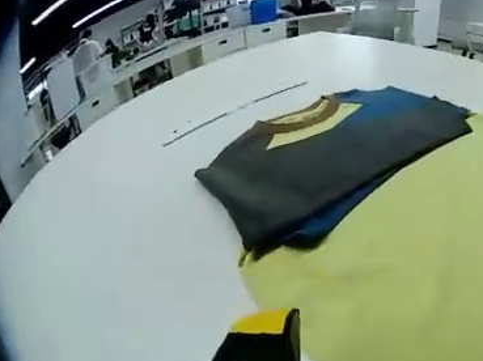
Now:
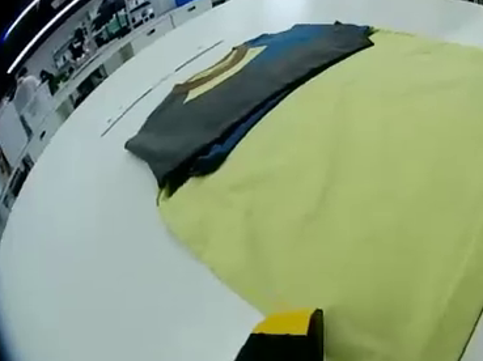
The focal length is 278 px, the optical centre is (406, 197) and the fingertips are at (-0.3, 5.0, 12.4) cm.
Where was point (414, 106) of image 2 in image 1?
out of view
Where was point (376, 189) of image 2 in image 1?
out of view
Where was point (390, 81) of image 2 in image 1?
out of view
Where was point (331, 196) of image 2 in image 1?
[446, 308]
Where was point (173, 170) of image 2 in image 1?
[263, 238]
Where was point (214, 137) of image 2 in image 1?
[311, 210]
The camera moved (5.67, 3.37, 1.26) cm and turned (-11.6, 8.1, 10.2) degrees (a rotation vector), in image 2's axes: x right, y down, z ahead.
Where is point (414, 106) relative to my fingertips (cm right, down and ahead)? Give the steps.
Match in image 1: out of view, so can't triangulate
Depth by eye: about 23.2 cm
Right of the camera: about 0.7 cm
Down from the camera: about -7.9 cm
From the fingertips = (right, down, depth) - fingertips = (0.7, -7.9, 23.2) - (-0.3, 5.0, 12.4) = (1.0, -12.9, 10.8) cm
Between the fingers? no
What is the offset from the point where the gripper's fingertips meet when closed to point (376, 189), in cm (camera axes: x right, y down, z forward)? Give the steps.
Match in image 1: out of view, so can't triangulate
Depth by eye: about 17.5 cm
Right of the camera = (x - centre x) * depth / focal length = (376 - 406) * 17.5 / 278 = -1.9 cm
Down from the camera = (y - centre y) * depth / focal length = (189 - 197) * 17.5 / 278 = -0.5 cm
From the fingertips = (right, down, depth) - fingertips = (-1.9, -0.5, 17.5) - (-0.3, 5.0, 12.4) = (-1.6, -5.5, 5.1) cm
Between the fingers? no
